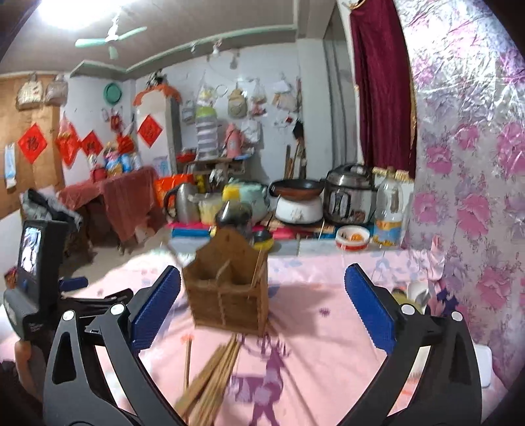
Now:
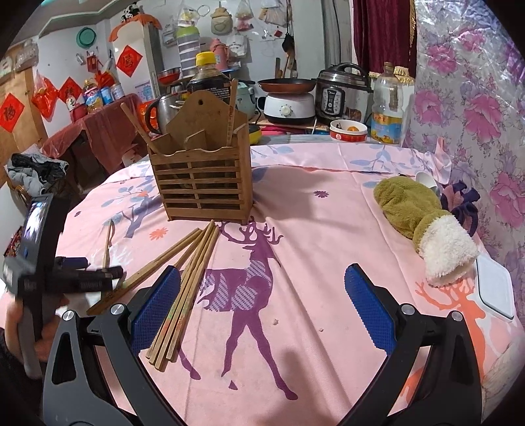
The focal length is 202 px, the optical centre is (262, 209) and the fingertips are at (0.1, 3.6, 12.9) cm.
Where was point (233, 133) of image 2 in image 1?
[257, 279]
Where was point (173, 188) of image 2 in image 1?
[202, 306]
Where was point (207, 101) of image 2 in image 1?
[233, 239]
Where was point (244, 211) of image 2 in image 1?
[261, 329]
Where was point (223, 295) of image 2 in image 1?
[246, 393]
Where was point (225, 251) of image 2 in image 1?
[246, 361]
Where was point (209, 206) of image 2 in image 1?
[232, 324]
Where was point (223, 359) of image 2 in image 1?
out of view
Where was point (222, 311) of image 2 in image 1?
[245, 403]
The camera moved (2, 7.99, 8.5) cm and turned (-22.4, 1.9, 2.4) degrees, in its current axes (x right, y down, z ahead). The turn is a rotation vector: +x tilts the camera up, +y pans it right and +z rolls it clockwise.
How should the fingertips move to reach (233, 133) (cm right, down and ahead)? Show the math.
Match in image 1: (257, 279)
Lens distortion: too large to triangulate
Depth ≈ 23.6 cm
Right of the camera ≈ -3.6 cm
Down from the camera ≈ -9.5 cm
Offset = (right, down, depth) - fingertips = (-3.6, -9.5, 23.6) - (0.1, 3.6, 12.9) = (-3.7, -13.1, 10.7) cm
Between the fingers? no
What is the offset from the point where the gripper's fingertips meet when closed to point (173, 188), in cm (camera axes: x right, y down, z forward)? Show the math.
Match in image 1: (202, 306)
Lens distortion: too large to triangulate
Depth ≈ 29.5 cm
Right of the camera ≈ -14.1 cm
Down from the camera ≈ -3.4 cm
Offset = (right, down, depth) - fingertips = (-14.1, -3.4, 29.5) - (0.1, 3.6, 12.9) = (-14.2, -7.0, 16.6) cm
Between the fingers? no
